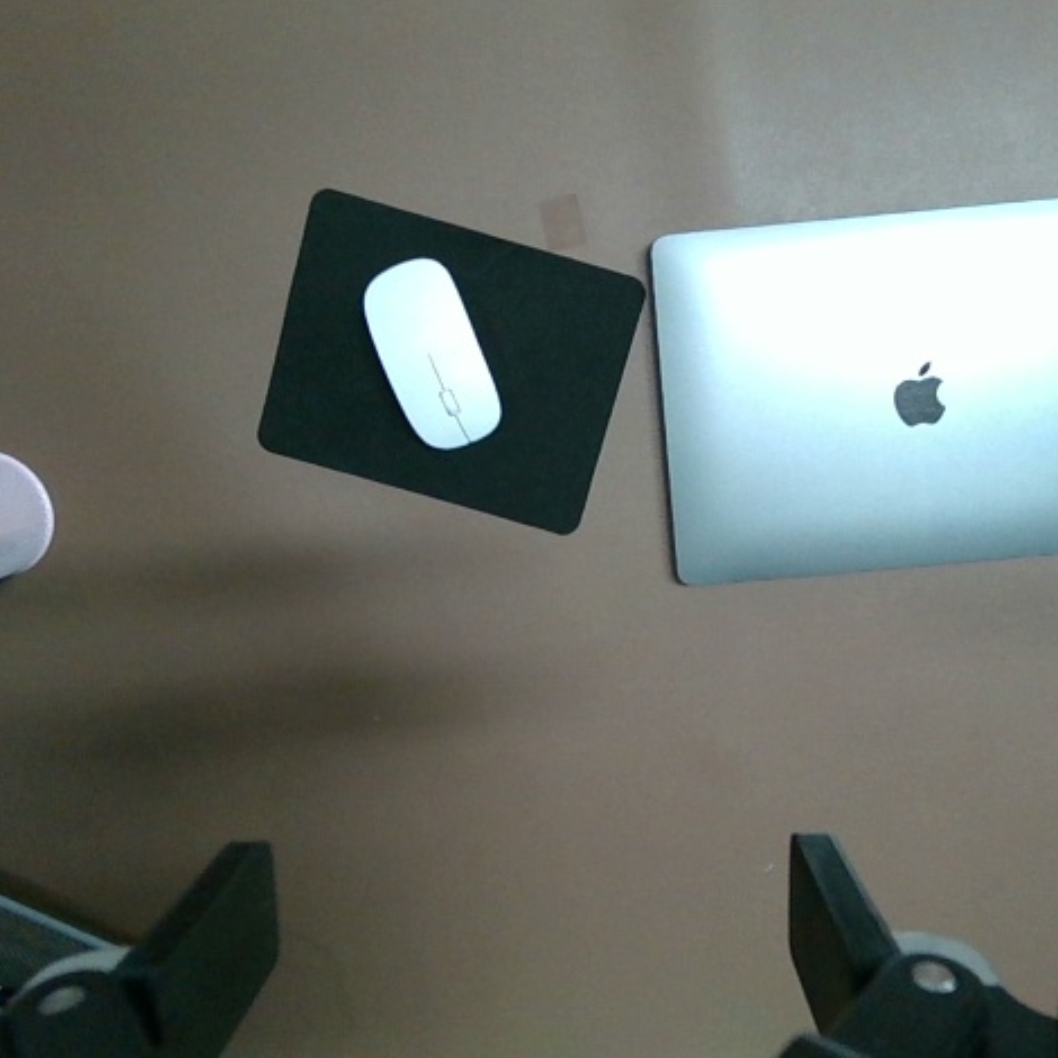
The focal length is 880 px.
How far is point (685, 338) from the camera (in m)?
0.518
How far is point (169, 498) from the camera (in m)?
0.546
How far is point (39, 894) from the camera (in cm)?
59.5
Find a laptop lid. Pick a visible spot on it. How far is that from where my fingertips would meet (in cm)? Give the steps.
Where the fingertips would meet: at (537, 857), depth ≈ 16.4 cm
Laptop lid: at (933, 388), depth ≈ 52.1 cm
Forward = object depth - fingertip depth = 52.1 - 16.4 = 35.7 cm
Right of the fingertips ≈ 21.4 cm
Down from the fingertips ≈ -14.5 cm
Total distance = sqrt(forward^2 + right^2 + down^2) = sqrt(35.7^2 + 21.4^2 + (-14.5)^2) = 44.1 cm
